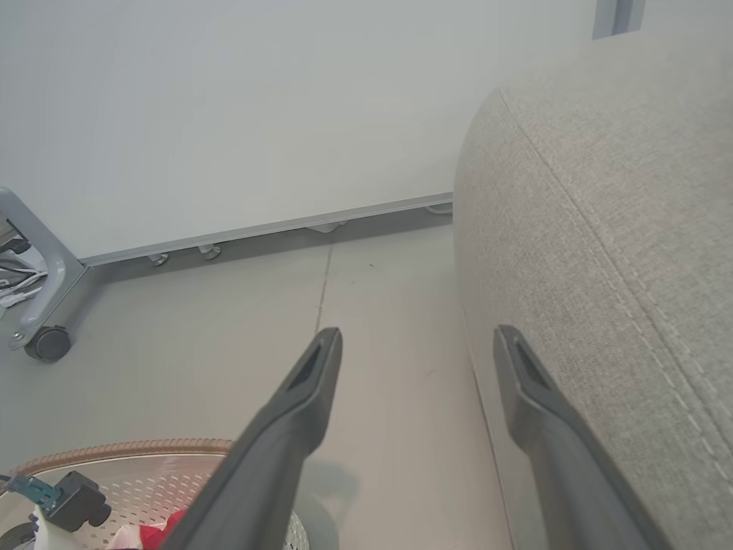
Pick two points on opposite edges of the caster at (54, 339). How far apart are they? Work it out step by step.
Actual size ≈ 6.6 cm
Endpoints: (37, 359), (64, 328)
Size in the image = √((64 - 37)² + (359 - 328)²) = 41 px
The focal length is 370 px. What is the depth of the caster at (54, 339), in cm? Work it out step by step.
Distance = focal length · actual size / size in the image = 370 · 6.6 / 41 = 59.6 cm
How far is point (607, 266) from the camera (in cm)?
14.0
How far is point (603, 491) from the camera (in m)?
0.06
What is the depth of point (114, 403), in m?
0.56
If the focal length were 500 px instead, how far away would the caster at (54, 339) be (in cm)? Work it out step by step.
Distance = focal length · actual size / size in the image = 500 · 6.6 / 41 = 80.5 cm
